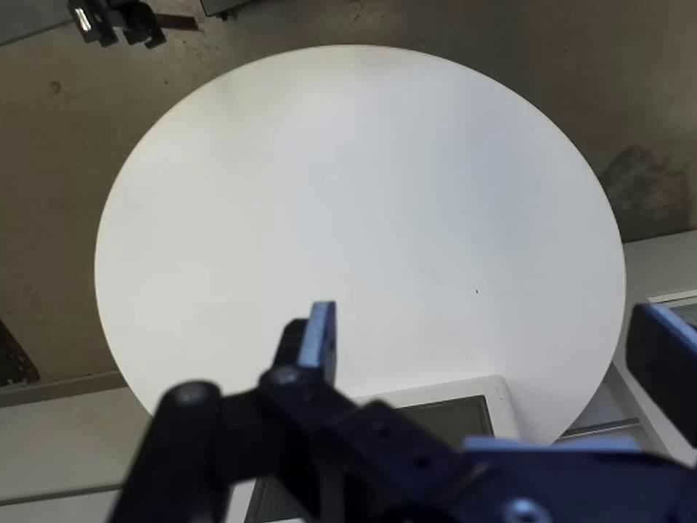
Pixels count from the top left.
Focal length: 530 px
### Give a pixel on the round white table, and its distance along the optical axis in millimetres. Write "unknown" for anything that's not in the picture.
349,203, 853 mm

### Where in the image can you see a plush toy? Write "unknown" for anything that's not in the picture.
unknown

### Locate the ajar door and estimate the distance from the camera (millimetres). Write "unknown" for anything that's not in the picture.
unknown

